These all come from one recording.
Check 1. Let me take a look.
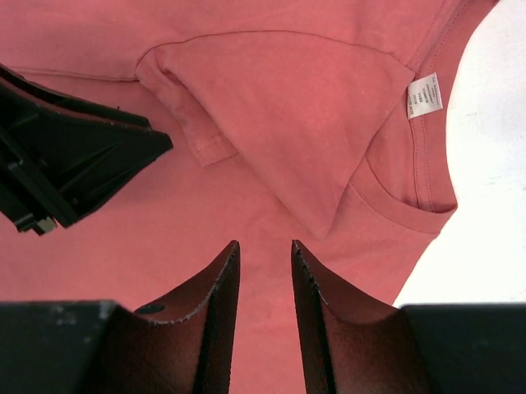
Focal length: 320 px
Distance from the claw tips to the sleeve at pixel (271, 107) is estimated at 145 millimeters.
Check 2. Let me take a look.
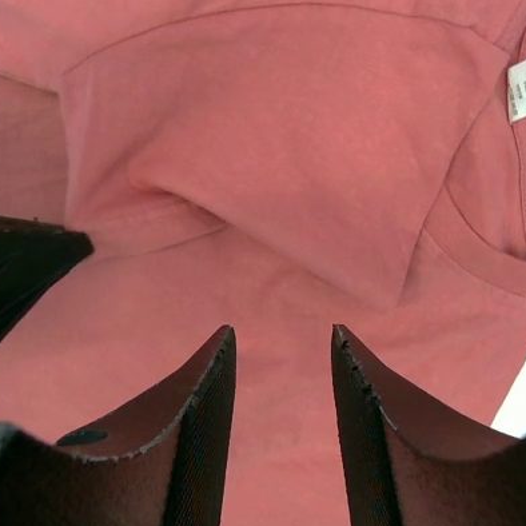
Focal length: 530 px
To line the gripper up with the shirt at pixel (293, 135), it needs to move 3 millimeters right.
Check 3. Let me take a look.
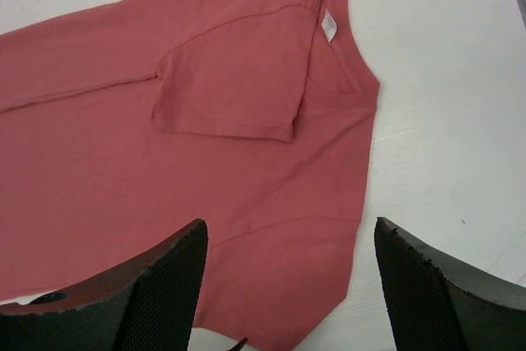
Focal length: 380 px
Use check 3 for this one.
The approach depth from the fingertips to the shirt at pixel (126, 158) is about 254 millimeters.
